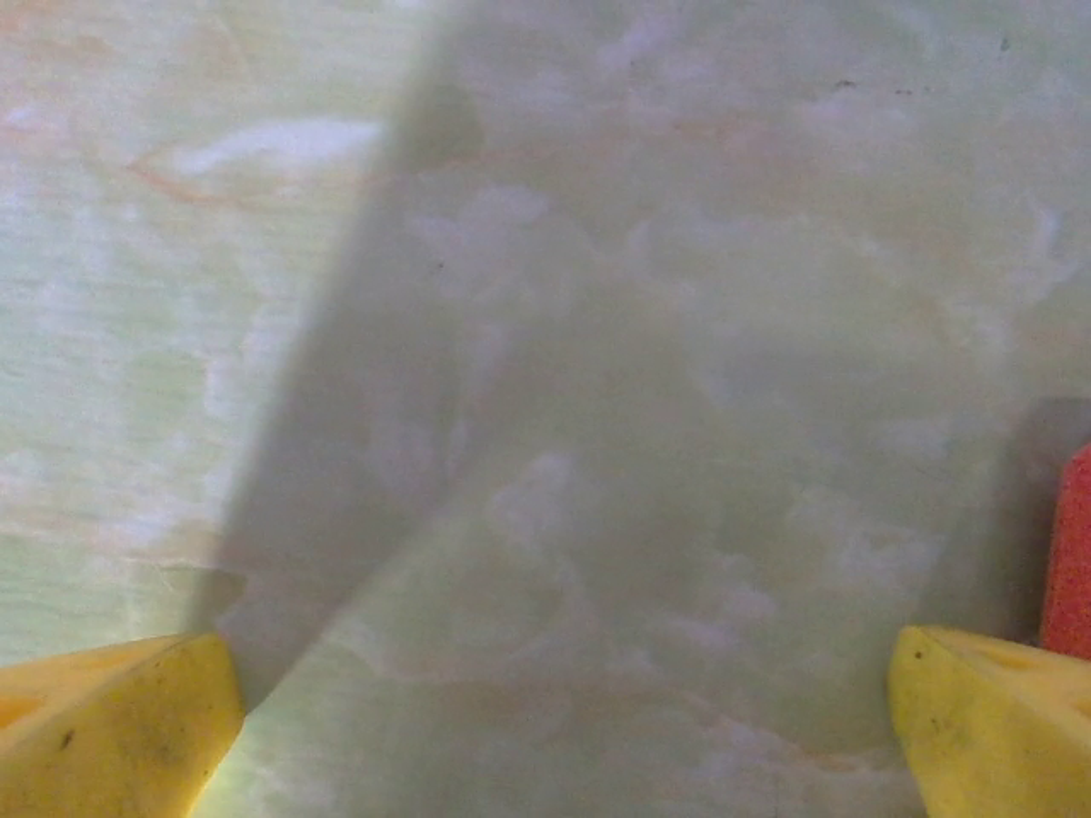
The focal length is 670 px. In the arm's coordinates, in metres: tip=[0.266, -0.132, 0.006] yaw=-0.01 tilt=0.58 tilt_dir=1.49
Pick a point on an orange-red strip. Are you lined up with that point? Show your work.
Orange-red strip: pixel (1071, 554)
Spot straight below the gripper: (553, 617)
Offset right in the image ≈ 0.069 m
Offset up in the image ≈ 0.012 m
Image right, in the arm's axes = (cos(yaw), sin(yaw)) = (cos(-0.01), sin(-0.01)) = (1.000, -0.010)
Image up, in the arm's axes = (-sin(yaw), cos(yaw)) = (0.010, 1.000)
Move = offset right * image right + offset up * image up = 0.069 * (1.000, -0.010) + 0.012 * (0.010, 1.000) = (0.069, 0.011) m
Target = tip + move = (0.266, -0.132) + (0.069, 0.011) = (0.335, -0.121) m
Distance to move = sqrt(0.069^2 + 0.011^2) = 0.070 m
Lined up (within 0.02 m)? 0.070 >= 0.02, so no
